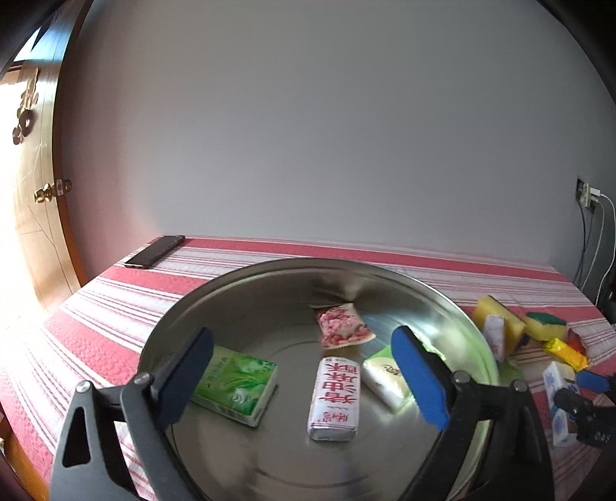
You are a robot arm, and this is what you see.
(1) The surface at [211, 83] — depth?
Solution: 0.363 m.
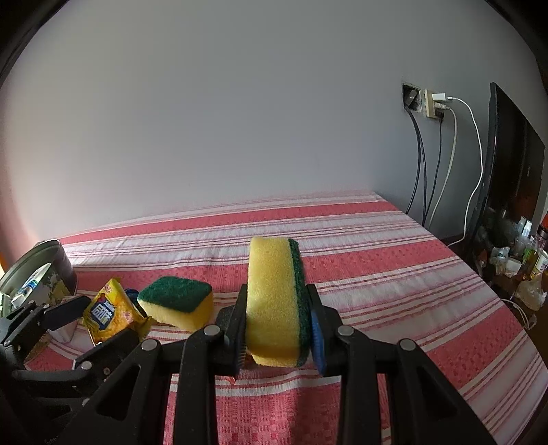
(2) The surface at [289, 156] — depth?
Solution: 0.379 m.
